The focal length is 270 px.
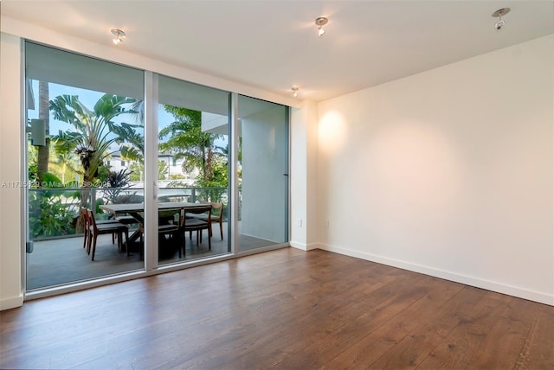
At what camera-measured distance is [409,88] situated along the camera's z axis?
3.69 metres

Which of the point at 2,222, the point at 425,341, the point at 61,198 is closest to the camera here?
the point at 425,341

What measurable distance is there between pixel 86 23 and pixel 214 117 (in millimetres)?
1766

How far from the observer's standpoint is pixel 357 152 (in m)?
4.29

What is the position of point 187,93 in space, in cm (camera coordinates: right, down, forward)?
(-123, -126, 372)

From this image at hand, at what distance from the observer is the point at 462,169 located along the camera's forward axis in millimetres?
3201

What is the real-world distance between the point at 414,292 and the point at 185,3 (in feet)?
11.7

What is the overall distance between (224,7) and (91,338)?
9.21 feet

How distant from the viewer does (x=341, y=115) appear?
14.8ft

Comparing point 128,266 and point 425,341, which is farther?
point 128,266

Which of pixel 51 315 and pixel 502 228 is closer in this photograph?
pixel 51 315

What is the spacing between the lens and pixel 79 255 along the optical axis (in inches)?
121

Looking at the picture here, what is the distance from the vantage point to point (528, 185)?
2770mm

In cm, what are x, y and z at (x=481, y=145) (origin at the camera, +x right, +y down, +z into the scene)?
(231, -45, 306)

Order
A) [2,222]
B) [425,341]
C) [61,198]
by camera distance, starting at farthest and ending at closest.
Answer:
1. [61,198]
2. [2,222]
3. [425,341]

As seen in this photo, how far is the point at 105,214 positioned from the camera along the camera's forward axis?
10.4 ft

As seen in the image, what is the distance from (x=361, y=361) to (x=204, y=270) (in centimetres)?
236

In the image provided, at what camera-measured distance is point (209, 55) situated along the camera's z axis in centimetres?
315

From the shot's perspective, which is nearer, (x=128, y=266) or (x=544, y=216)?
(x=544, y=216)

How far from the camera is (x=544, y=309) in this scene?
8.37 ft

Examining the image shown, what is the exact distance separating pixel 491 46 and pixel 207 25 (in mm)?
2945

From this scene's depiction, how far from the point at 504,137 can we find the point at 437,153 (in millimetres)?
664

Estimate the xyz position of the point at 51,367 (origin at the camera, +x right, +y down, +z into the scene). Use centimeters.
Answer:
(-141, 114, 169)
